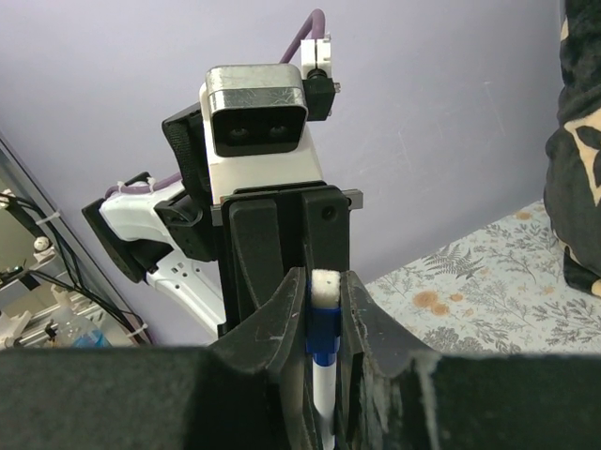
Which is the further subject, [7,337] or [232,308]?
[7,337]

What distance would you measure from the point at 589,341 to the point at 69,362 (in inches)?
26.15

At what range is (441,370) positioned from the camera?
0.032m

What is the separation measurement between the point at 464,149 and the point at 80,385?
0.880 m

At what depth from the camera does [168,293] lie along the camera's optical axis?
544 mm

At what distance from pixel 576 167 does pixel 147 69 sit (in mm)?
653

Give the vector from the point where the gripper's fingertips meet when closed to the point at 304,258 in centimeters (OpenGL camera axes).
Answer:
(-0.6, 0.4, -5.2)

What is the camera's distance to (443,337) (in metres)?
0.636

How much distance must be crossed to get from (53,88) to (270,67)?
1.987 ft

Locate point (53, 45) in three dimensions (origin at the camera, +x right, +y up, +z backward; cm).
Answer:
(-36.4, 26.6, -62.2)

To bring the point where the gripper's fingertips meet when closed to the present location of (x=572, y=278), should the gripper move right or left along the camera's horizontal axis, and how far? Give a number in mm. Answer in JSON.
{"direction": "right", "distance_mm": 424}

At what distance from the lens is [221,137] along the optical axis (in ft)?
0.616

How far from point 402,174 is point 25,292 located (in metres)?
0.707

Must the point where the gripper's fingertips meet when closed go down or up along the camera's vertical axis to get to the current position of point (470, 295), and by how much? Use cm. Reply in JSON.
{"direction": "down", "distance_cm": 10.4}

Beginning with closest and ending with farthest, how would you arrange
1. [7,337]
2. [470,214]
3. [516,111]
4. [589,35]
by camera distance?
1. [589,35]
2. [516,111]
3. [470,214]
4. [7,337]

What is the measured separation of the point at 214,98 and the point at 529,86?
833 millimetres

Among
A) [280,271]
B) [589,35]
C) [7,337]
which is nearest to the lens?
[280,271]

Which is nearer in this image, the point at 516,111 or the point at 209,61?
the point at 209,61

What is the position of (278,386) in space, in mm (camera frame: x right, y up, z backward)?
(-3, -24, -60)

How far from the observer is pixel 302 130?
0.193 metres

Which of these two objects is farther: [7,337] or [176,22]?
[7,337]

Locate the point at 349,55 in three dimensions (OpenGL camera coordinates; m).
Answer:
(0.087, 0.297, -0.709)

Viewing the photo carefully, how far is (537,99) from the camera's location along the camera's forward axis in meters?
0.811

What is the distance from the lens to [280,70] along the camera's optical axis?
0.179 metres

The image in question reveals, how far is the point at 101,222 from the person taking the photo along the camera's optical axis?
0.511m

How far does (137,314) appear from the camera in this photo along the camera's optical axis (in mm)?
797

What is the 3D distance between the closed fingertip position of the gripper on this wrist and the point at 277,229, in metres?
0.049
